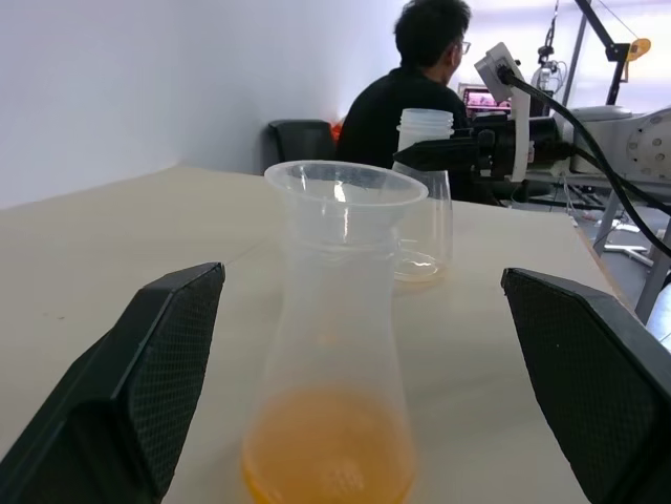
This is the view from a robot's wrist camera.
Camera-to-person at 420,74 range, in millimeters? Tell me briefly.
About 1011 mm.
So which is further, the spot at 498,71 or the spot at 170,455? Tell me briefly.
It would be the spot at 498,71.
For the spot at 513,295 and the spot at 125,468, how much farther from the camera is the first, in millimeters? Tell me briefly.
Something like 38 mm.
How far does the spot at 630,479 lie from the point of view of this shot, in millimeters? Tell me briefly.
About 62 mm.
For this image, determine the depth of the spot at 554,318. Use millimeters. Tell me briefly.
It's 79 mm away.
